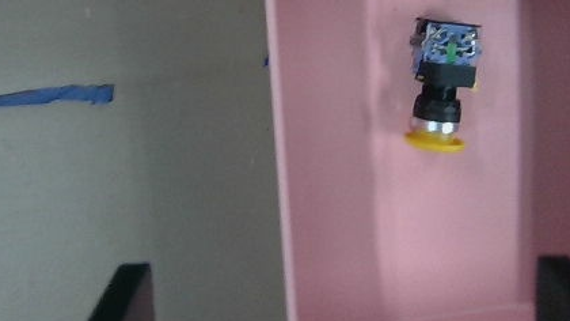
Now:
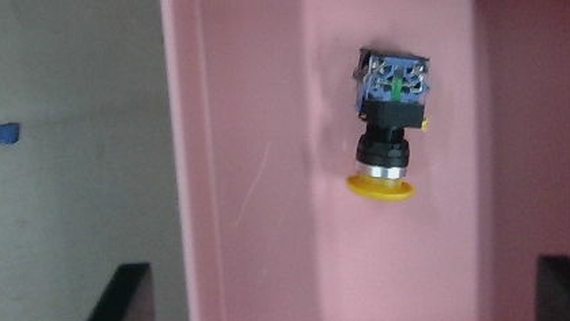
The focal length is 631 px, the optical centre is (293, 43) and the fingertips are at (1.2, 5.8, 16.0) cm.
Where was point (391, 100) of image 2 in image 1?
[446, 62]
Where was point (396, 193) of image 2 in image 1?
[450, 145]
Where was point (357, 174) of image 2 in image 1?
[413, 130]
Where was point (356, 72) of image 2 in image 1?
[412, 39]
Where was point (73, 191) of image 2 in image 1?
[160, 145]
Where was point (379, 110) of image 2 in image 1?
[435, 72]
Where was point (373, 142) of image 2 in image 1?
[430, 100]
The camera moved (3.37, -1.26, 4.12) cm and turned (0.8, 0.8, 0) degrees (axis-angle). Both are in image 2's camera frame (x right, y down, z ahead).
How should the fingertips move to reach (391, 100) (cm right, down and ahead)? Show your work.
In image 1: (446, 62)
Lens distortion: small
With the camera's turn undone = (446, 62) rotated by (-0.8, -0.8, 0) degrees = (437, 71)
Parallax in x = 437 − 391 = 46 px
Pixels from centre = 437 − 293 = 144 px
Depth = (focal length × move right − pixels from centre × move ahead) / parallax = (631 × 3.37 − 144 × 4.12) / 46 = (2126.47 − 593.28) / 46 = 1533.19 / 46 = 33.3 cm
Right of the camera = (x − centre x) × depth / focal length = (391 − 293) × 33.3 / 631 = 5.2 cm
Down from the camera = (y − centre y) × depth / focal length = (100 − 43) × 33.3 / 631 = 3.0 cm
Offset = (right, down, depth) − fingertips = (5.2, 3.0, 33.3) − (1.2, 5.8, 16.0) = (4.0, -2.8, 17.3) cm
Between the fingers? no
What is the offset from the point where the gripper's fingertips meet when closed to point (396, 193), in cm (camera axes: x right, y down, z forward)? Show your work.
In image 1: (450, 145)
Lens distortion: small
With the camera's turn undone = (450, 145) rotated by (-0.8, -0.8, 0) degrees = (441, 154)
Parallax in x = 441 − 396 = 45 px
Pixels from centre = 441 − 293 = 148 px
Depth = (focal length × move right − pixels from centre × move ahead) / parallax = (631 × 3.37 − 148 × 4.12) / 45 = (2126.47 − 609.76) / 45 = 1516.71 / 45 = 33.7 cm
Right of the camera = (x − centre x) × depth / focal length = (396 − 293) × 33.7 / 631 = 5.5 cm
Down from the camera = (y − centre y) × depth / focal length = (193 − 43) × 33.7 / 631 = 8.0 cm
Offset = (right, down, depth) − fingertips = (5.5, 8.0, 33.7) − (1.2, 5.8, 16.0) = (4.3, 2.2, 17.7) cm
Between the fingers? no
